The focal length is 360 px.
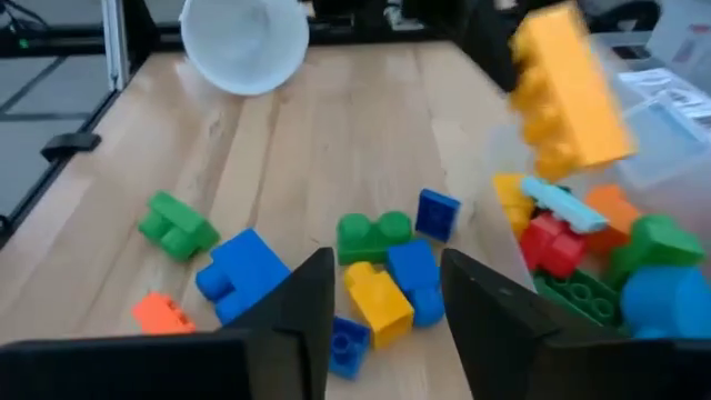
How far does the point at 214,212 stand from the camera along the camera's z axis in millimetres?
345

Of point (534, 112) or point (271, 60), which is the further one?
point (271, 60)

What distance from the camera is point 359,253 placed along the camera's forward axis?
0.290m

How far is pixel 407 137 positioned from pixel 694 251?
266 mm

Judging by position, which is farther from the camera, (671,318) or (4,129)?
(4,129)

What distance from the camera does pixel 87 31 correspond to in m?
0.569

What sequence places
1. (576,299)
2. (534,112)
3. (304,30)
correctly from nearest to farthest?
(534,112), (576,299), (304,30)

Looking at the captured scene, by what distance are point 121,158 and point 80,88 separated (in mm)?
200

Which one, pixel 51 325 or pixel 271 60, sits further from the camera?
pixel 271 60

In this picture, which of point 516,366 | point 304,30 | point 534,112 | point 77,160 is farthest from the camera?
point 304,30

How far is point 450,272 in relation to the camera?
96mm

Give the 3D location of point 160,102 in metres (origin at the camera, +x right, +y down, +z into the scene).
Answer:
(-0.265, -0.132, 0.477)

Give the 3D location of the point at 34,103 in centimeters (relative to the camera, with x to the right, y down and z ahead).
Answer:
(-44.2, -13.3, 48.4)

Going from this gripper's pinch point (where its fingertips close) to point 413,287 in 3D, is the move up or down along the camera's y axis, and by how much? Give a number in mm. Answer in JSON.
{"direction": "down", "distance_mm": 42}

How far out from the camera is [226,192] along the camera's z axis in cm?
36.2

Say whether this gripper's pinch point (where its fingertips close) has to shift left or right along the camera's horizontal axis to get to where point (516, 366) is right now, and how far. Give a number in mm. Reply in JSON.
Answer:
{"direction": "right", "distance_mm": 18}

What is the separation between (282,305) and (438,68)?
1.665 feet

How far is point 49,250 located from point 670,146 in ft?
1.859

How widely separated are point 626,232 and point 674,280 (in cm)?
5.6

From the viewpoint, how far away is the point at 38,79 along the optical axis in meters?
0.528

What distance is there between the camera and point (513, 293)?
0.246 ft

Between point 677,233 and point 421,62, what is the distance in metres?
0.384

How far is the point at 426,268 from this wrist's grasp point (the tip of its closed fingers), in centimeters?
16.2

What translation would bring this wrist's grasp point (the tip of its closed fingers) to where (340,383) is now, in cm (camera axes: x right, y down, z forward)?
(-2.3, 10.3, 12.9)

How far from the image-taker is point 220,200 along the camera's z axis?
0.355m

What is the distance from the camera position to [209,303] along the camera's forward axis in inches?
11.07

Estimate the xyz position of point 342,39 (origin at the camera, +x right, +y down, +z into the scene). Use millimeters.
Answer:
(-25, -255, 563)
